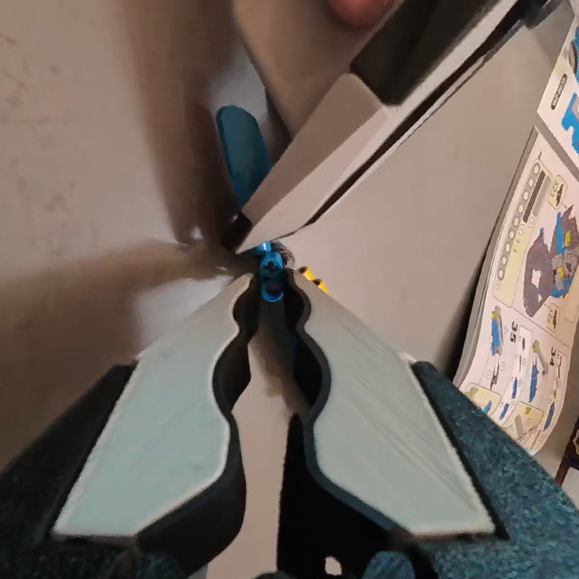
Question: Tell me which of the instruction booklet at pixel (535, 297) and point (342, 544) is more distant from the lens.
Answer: The instruction booklet at pixel (535, 297).

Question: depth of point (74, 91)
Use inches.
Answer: 5.3 inches.

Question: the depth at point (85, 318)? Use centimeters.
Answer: 14.4 centimeters.

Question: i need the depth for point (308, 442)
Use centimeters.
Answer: 7.6 centimeters.

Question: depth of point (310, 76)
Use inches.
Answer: 4.9 inches.

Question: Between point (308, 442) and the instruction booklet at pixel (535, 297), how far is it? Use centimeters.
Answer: 26.5 centimeters.

